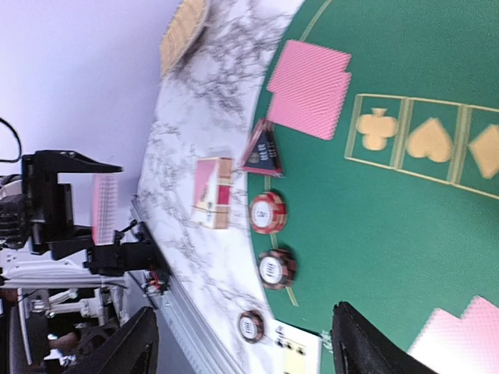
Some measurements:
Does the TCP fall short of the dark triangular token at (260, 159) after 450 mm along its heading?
No
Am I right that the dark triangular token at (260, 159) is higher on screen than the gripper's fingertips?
Yes
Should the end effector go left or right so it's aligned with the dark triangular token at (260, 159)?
Right
